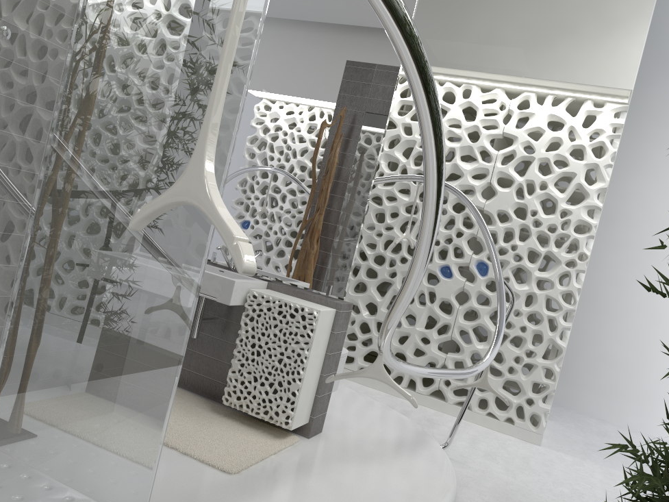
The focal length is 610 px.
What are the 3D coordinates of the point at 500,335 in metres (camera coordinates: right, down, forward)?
(1.11, 0.56, 4.06)

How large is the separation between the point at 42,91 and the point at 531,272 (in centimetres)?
475

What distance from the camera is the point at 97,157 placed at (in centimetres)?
168

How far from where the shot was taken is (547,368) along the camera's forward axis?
5.63 m

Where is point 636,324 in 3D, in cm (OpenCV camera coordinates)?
(358, 88, 720)

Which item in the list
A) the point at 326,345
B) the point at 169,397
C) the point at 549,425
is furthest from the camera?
the point at 549,425

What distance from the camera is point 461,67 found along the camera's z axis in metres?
5.49

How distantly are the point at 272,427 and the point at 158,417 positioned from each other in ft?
5.10

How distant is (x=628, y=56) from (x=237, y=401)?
411cm

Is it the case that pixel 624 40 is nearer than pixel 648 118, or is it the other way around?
pixel 624 40

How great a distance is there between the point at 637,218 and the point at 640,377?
1882 mm

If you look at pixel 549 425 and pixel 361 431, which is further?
pixel 549 425

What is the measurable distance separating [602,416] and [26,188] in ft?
24.0

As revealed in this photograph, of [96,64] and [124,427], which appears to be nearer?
[96,64]

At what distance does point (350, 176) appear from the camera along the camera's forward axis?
3829 mm

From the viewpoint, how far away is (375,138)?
378cm

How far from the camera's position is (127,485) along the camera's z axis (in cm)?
215

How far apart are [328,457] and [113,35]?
2.60 metres

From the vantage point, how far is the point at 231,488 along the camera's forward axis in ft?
9.14

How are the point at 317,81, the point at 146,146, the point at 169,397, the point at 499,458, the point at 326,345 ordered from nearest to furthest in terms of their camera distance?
the point at 146,146 → the point at 169,397 → the point at 326,345 → the point at 317,81 → the point at 499,458

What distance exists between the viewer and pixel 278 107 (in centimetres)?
406

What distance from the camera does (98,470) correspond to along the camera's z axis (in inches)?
78.3

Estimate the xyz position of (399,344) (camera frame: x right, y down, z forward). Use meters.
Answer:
(0.64, 0.92, 5.98)
